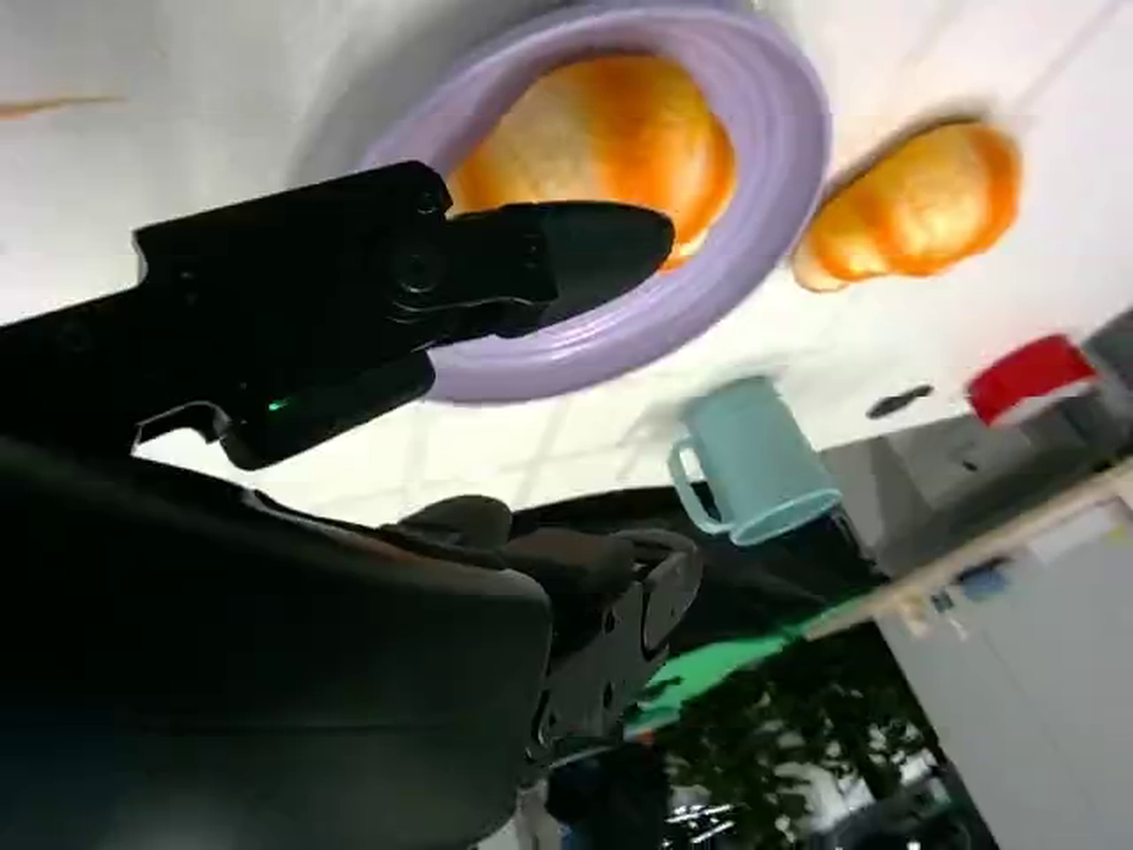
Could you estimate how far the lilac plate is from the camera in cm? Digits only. 28.2
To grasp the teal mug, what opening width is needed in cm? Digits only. 9.1
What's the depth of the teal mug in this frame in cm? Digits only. 44.2
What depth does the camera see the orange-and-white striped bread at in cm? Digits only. 19.8
